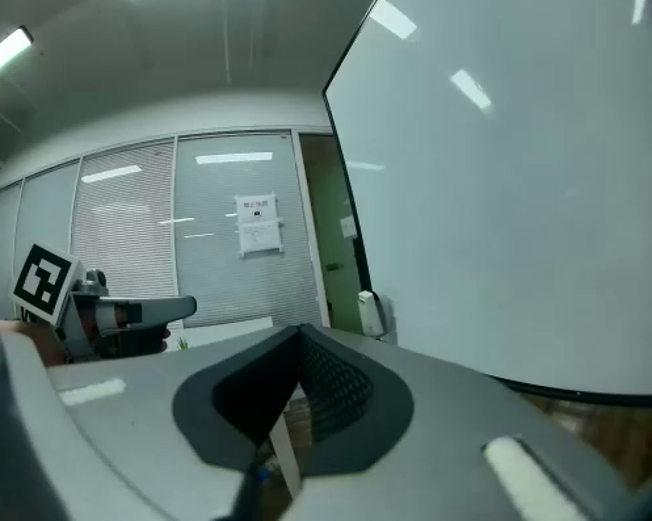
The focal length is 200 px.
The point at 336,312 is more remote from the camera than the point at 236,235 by 0.4 m.
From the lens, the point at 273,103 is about 1.5 m away.
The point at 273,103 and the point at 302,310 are 1.9 m apart.
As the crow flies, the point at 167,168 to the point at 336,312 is 1.9 m.
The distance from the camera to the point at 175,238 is 1.2 m.
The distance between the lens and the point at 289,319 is 1.5 m.
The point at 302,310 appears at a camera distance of 1.5 m.
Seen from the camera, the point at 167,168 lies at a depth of 1.2 m.
